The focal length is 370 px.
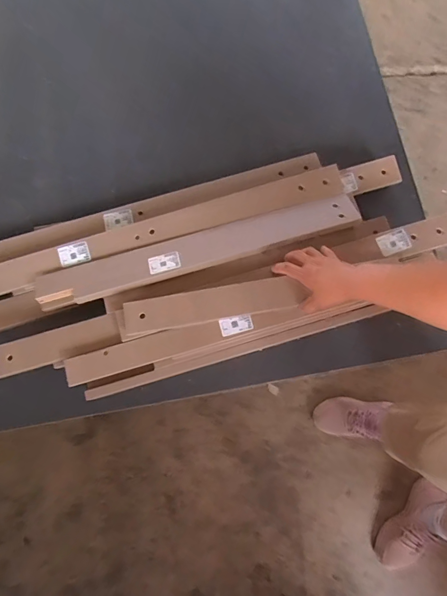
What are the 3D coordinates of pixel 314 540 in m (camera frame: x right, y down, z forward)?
(0.277, 0.736, 1.112)

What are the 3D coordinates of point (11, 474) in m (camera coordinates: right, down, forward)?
(-0.670, 0.557, 1.156)

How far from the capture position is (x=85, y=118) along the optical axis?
35.91 inches

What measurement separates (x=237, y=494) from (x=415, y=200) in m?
0.975

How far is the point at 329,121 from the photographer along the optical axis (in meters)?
0.977

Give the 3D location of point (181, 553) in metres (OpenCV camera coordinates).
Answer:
(-0.129, 0.786, 1.126)

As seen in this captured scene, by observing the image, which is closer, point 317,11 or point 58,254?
point 58,254

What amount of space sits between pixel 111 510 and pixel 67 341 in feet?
2.352

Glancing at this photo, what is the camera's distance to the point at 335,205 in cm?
76.3

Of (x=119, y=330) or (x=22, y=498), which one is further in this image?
(x=22, y=498)

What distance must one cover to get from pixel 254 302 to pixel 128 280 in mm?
256

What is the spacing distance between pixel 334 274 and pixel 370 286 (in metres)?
0.084

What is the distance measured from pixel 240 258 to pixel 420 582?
3.665 ft

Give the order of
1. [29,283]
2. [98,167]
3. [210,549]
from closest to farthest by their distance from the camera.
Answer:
[29,283] → [98,167] → [210,549]

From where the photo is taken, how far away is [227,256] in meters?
0.746

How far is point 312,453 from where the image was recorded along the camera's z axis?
1.161 meters

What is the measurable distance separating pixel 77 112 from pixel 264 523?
4.167ft

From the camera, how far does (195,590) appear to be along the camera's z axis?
3.638ft

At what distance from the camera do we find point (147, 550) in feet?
3.701

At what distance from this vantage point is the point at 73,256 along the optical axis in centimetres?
75.9

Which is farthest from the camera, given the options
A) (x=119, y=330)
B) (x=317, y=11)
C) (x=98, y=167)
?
(x=317, y=11)

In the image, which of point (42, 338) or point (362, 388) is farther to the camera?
point (362, 388)

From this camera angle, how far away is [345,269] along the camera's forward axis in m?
0.608
